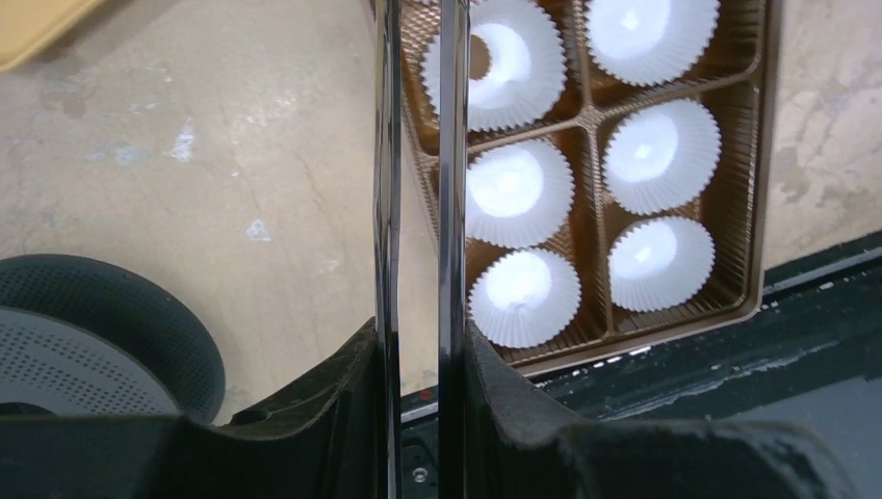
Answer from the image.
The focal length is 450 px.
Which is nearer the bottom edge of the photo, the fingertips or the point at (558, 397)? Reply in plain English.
The point at (558, 397) is closer to the bottom edge than the fingertips.

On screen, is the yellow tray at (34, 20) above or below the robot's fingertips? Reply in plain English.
In the photo, the yellow tray at (34, 20) is above the robot's fingertips.

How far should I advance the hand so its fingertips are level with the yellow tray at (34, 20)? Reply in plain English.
The axial distance from the jaws to the yellow tray at (34, 20) is 164 mm.

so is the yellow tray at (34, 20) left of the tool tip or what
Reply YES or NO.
YES

